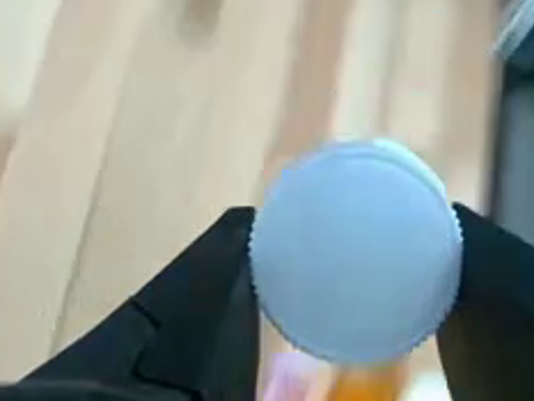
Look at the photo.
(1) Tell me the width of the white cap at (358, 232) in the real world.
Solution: About 0.025 m.
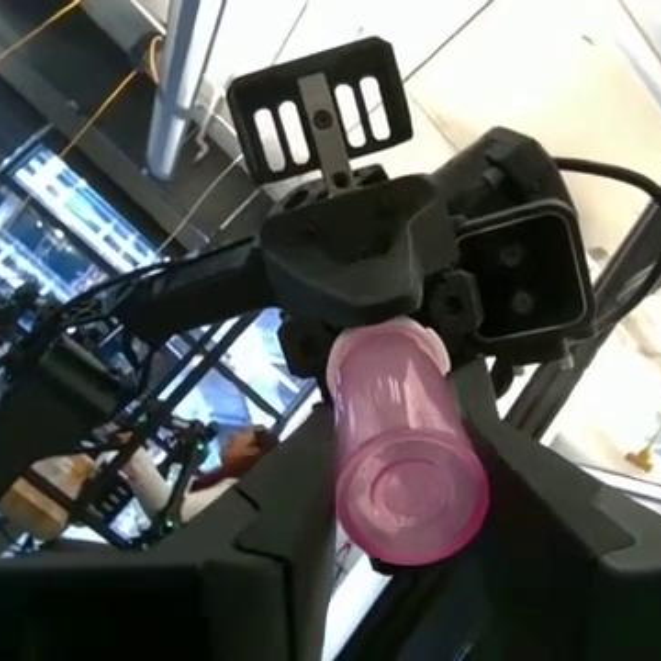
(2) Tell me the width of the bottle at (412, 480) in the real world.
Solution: About 0.020 m.
